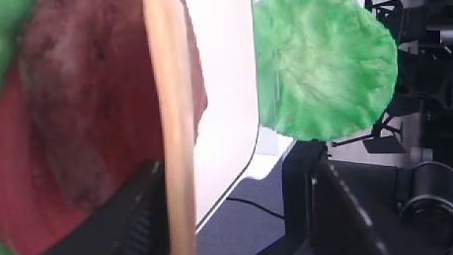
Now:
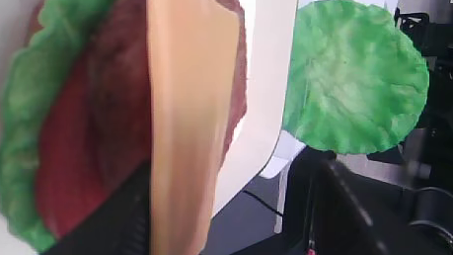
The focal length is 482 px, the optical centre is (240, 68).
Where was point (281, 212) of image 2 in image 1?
[282, 215]
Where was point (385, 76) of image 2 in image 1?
[353, 53]
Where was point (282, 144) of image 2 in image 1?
[265, 141]
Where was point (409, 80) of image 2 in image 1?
[376, 53]
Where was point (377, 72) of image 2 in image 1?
[344, 51]
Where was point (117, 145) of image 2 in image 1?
[63, 147]
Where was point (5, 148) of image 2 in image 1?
out of view
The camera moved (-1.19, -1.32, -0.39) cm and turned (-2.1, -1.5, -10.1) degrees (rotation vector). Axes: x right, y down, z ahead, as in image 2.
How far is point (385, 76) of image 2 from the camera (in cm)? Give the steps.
Match in image 1: (353, 53)
Lens distortion: small
Without the rotation = (353, 53) rotated by (2.1, 1.5, 10.1) degrees = (369, 57)
Parallax in y = 57 - 76 = -19 px
Pixels from centre = 57 - 68 = -11 px
Depth = (focal length × move down - pixels from centre × move ahead) / parallax = (482 × (-1.32) - (-11) × (-0.39)) / (-19) = (-636.24 - 4.29) / (-19) = -640.53 / (-19) = 33.7 cm
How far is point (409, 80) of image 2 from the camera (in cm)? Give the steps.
Match in image 1: (376, 53)
Lens distortion: small
Without the rotation = (376, 53) rotated by (2.1, 1.5, 10.1) degrees = (392, 61)
Parallax in y = 61 - 80 = -19 px
Pixels from centre = 61 - 68 = -7 px
Depth = (focal length × move down - pixels from centre × move ahead) / parallax = (482 × (-1.32) - (-7) × (-0.39)) / (-19) = (-636.24 - 2.73) / (-19) = -638.97 / (-19) = 33.6 cm
